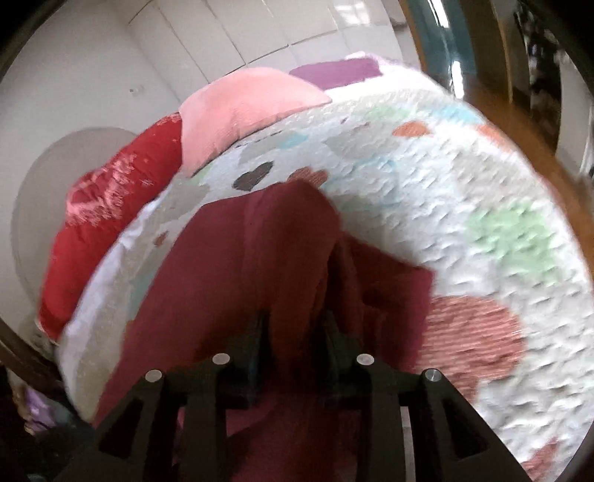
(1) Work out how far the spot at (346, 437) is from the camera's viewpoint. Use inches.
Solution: roughly 3.4 in
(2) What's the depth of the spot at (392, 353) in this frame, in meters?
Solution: roughly 0.112 m
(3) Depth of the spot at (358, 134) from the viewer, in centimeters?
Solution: roughly 30.1 cm
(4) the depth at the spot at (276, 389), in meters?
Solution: roughly 0.098 m
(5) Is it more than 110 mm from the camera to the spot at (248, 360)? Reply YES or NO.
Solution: NO
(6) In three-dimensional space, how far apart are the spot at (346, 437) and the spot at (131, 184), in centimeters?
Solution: roughly 73.1 cm
